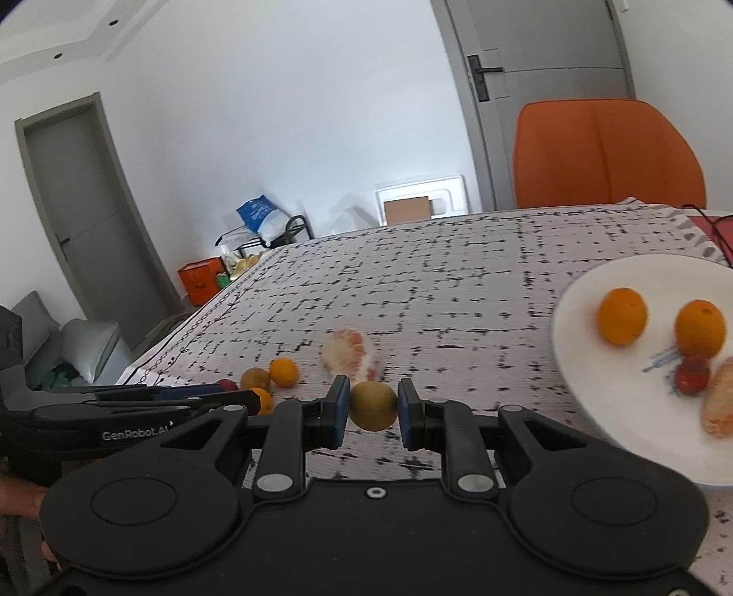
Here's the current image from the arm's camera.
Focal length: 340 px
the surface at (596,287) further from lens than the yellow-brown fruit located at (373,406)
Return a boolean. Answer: true
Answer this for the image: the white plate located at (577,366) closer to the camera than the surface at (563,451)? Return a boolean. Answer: false
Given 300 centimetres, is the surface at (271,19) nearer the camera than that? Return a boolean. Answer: true
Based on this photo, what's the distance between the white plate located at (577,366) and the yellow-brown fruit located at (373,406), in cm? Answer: around 12 centimetres
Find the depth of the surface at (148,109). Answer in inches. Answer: around 71 inches
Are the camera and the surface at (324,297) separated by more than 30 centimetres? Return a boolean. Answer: true
